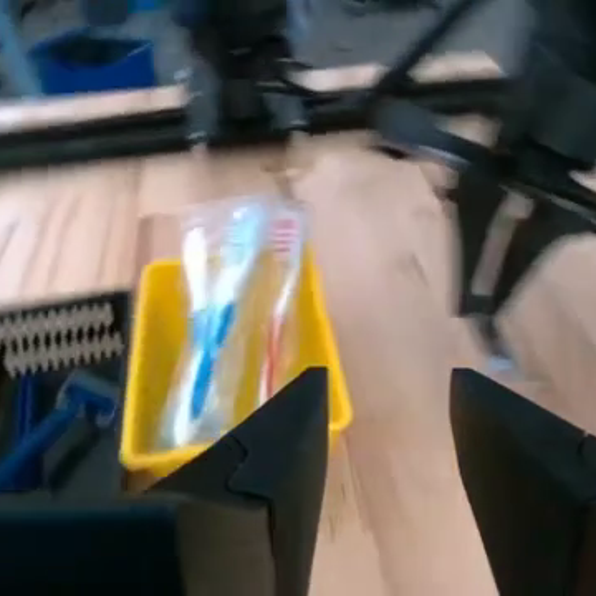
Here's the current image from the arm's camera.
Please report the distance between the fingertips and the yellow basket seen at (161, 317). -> 0.273 m
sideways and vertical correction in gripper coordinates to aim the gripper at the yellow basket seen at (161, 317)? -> Left by 0.130 m / down by 0.072 m
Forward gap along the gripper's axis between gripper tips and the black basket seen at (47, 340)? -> 0.226 m
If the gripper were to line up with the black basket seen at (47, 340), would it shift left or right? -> Left
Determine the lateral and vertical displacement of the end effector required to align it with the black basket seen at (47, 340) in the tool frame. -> Left by 0.207 m / down by 0.087 m
